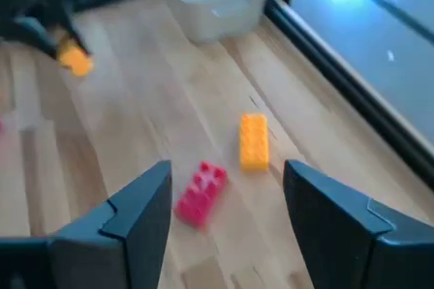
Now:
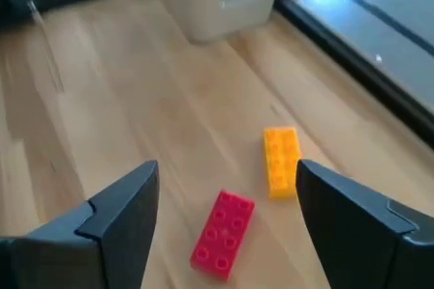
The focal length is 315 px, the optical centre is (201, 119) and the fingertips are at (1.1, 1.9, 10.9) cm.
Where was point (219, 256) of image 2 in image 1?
[196, 207]
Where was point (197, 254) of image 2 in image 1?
[179, 205]
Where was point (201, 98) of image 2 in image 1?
[194, 88]
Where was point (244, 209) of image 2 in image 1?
[218, 175]
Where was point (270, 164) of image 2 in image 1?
[243, 142]
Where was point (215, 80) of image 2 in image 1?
[207, 74]
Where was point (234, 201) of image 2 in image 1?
[211, 168]
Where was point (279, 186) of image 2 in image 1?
[247, 160]
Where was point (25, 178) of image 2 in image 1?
[54, 149]
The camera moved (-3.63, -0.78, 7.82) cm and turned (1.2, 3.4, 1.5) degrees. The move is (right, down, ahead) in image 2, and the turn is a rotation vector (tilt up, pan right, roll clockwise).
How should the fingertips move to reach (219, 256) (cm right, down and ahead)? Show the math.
Same point in image 1: (196, 207)
Lens distortion: small
Without the rotation = (196, 207) rotated by (-1.2, -3.4, -1.5) degrees = (180, 215)
Disparity in y = 215 - 256 = -41 px
Pixels from centre = 215 - 119 = 96 px
Depth = (focal length × move down - pixels from centre × move ahead) / disparity = (315 × (-0.78) - 96 × 7.82) / (-41) = (-245.7 - 750.72) / (-41) = -996.42 / (-41) = 24.3 cm
Right of the camera = (x - centre x) × depth / focal length = (219 - 201) × 24.3 / 315 = 1.4 cm
Down from the camera = (y - centre y) × depth / focal length = (256 - 119) × 24.3 / 315 = 10.6 cm
From the fingertips = (right, down, depth) - fingertips = (1.4, 10.6, 24.3) - (1.1, 1.9, 10.9) = (0.3, 8.7, 13.4) cm
Would the fingertips close on that exact spot? no
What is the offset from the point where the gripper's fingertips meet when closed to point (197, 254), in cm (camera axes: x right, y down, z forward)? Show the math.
Same point in image 1: (179, 205)
Lens distortion: small
Without the rotation = (179, 205) rotated by (-1.2, -3.4, -1.5) degrees = (162, 213)
Disparity in y = 213 - 254 = -41 px
Pixels from centre = 213 - 119 = 94 px
Depth = (focal length × move down - pixels from centre × move ahead) / disparity = (315 × (-0.78) - 94 × 7.82) / (-41) = (-245.7 - 735.08) / (-41) = -980.78 / (-41) = 23.9 cm
Right of the camera = (x - centre x) × depth / focal length = (197 - 201) × 23.9 / 315 = -0.3 cm
Down from the camera = (y - centre y) × depth / focal length = (254 - 119) × 23.9 / 315 = 10.2 cm
From the fingertips = (right, down, depth) - fingertips = (-0.3, 10.2, 23.9) - (1.1, 1.9, 10.9) = (-1.4, 8.3, 13.0) cm
Would the fingertips close on that exact spot? no
